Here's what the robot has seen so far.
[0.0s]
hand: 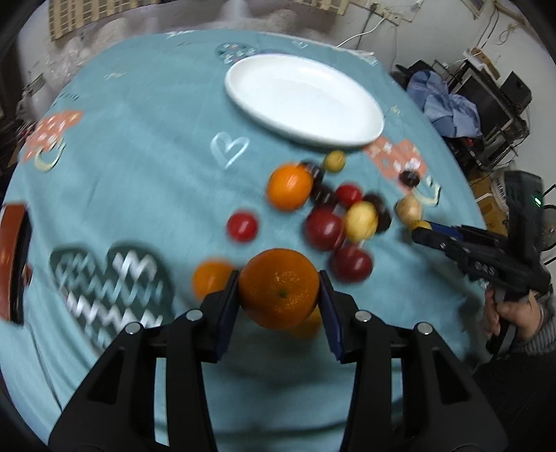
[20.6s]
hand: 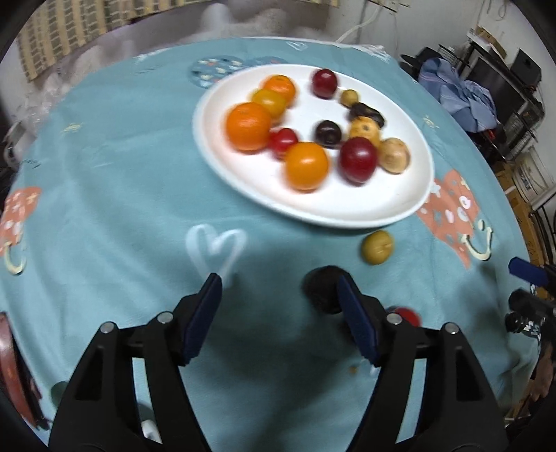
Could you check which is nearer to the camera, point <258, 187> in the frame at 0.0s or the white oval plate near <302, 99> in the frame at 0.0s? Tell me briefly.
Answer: Closer: point <258, 187> in the frame at 0.0s
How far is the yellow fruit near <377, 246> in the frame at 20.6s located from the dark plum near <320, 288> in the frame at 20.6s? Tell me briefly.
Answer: The distance is about 5.8 cm.
